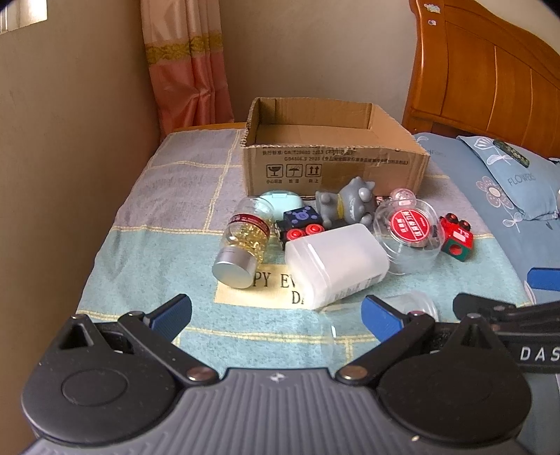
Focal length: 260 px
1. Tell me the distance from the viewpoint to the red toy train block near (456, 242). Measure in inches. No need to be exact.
10
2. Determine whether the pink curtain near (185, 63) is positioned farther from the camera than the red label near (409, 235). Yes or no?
Yes.
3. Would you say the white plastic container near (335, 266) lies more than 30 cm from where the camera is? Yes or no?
No.
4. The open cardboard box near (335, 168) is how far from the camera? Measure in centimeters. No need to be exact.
31
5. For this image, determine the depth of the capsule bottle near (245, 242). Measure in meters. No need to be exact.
0.24
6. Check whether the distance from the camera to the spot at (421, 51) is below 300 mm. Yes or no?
No.
